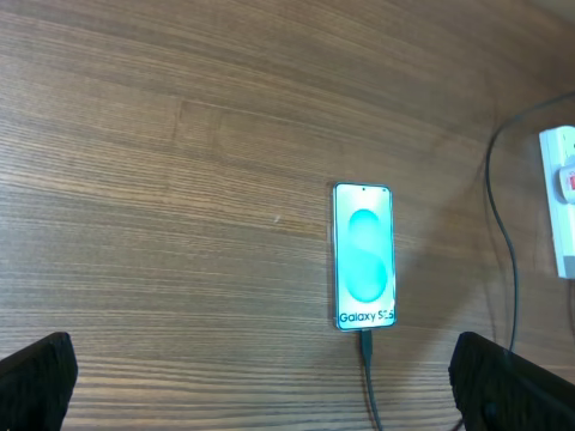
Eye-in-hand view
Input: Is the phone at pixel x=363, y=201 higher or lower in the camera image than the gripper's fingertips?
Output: Higher.
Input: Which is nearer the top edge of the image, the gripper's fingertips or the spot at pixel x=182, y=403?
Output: The gripper's fingertips.
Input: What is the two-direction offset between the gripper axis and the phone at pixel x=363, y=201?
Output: Right by 99 mm / down by 90 mm.
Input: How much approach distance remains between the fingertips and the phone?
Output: 293 mm.
